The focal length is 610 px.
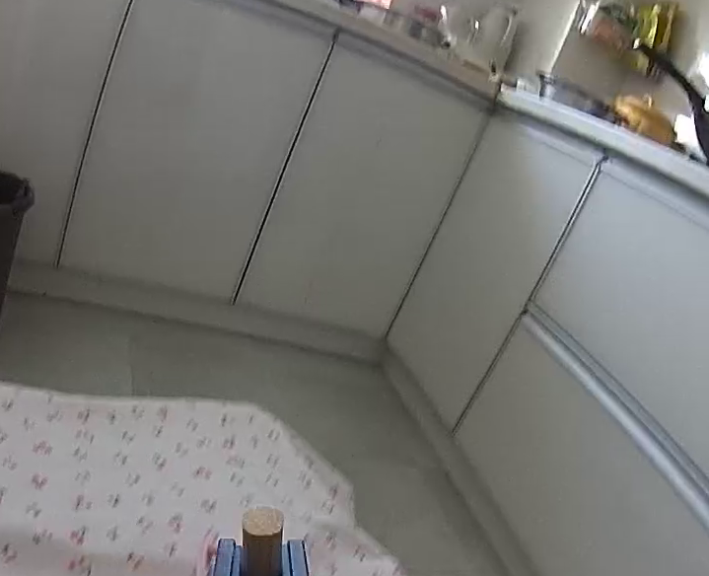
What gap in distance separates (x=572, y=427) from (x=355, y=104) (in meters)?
0.764

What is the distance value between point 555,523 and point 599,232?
500mm

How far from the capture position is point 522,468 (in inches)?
40.67

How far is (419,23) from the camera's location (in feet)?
4.538

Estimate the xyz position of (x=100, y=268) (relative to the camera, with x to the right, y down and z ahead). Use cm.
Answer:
(-53.5, -5.5, 122.1)

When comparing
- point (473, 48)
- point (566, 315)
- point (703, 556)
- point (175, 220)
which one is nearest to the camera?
point (703, 556)

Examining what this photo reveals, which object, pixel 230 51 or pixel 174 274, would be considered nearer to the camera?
pixel 230 51

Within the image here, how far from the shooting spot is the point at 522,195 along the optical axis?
3.987ft

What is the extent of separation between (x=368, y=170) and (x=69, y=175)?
0.626 meters

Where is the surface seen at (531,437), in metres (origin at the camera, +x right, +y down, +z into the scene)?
(0.321, 0.253, 1.036)

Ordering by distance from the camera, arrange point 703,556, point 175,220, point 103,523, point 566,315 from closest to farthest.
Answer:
point 103,523, point 703,556, point 566,315, point 175,220

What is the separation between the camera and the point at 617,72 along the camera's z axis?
163.5 cm

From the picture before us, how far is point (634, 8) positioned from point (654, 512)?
1440 millimetres

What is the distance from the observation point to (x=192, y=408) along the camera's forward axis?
628 millimetres

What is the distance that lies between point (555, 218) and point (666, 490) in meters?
0.543

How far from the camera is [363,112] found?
1.264 metres

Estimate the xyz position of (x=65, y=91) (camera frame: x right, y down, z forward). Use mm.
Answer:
(-526, -400, 1031)

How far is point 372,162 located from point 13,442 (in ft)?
3.313

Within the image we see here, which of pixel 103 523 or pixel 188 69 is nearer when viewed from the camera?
pixel 103 523

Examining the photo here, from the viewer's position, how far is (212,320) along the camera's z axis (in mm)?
1374

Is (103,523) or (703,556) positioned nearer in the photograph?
(103,523)

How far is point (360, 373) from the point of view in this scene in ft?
4.974

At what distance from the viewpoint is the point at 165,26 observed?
3.444 feet
